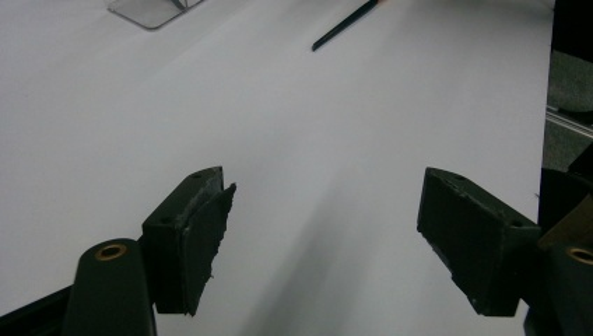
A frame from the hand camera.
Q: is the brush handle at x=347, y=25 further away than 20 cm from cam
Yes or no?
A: yes
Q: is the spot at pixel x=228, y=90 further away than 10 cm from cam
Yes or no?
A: yes
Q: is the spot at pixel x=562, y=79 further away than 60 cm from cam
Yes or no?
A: yes
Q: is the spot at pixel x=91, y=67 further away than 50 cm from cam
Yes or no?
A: no
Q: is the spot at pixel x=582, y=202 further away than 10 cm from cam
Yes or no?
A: yes
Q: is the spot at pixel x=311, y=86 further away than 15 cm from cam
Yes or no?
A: yes
